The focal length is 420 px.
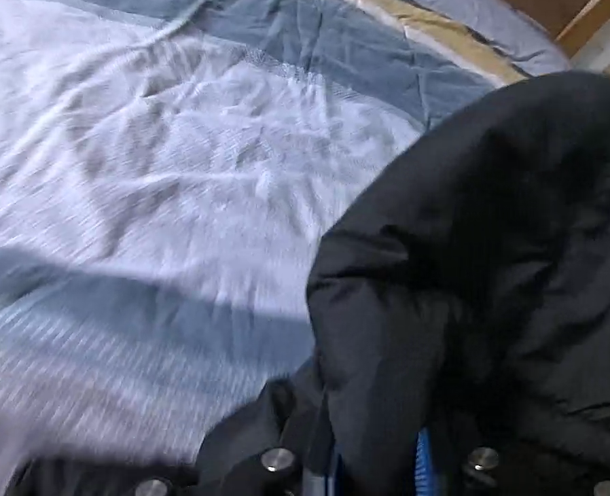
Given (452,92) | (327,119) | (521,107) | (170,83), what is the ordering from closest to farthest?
(521,107) → (170,83) → (327,119) → (452,92)

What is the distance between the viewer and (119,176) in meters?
0.29

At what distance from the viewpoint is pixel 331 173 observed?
39.5cm

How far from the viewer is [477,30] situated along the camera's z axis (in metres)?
0.93

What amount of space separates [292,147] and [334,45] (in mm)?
259

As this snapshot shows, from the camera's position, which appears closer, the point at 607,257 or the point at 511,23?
the point at 607,257

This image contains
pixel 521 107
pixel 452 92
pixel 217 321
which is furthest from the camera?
pixel 452 92

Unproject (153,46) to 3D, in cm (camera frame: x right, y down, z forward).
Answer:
(-16.9, -21.1, 38.8)

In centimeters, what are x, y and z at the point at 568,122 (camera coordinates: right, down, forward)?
(10.5, -5.4, 14.0)

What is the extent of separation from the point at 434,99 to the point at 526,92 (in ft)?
1.65

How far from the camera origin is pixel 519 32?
97.6cm

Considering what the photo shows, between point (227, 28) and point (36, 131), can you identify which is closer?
point (36, 131)

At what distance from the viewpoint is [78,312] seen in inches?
9.04

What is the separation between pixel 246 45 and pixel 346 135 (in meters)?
0.17

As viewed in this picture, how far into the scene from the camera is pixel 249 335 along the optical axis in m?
0.27

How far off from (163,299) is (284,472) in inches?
8.27

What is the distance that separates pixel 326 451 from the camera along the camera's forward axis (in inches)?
3.00

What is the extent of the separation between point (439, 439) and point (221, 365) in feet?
0.64

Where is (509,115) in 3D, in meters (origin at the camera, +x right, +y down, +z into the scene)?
(0.073, -0.050, 0.134)

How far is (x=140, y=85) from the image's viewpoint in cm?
35.1

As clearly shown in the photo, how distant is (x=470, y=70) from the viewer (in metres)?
0.78

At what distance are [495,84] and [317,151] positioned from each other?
2.015 feet
